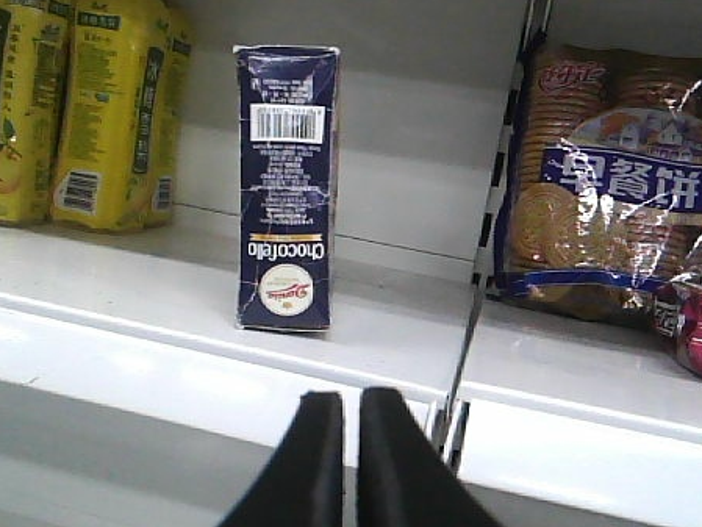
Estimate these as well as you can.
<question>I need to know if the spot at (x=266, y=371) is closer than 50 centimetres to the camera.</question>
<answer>yes</answer>
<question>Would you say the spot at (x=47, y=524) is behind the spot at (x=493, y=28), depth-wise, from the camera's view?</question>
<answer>yes</answer>
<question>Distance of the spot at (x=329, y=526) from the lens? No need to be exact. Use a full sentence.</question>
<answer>Along the camera's viewing axis, the spot at (x=329, y=526) is 8 centimetres out.</answer>
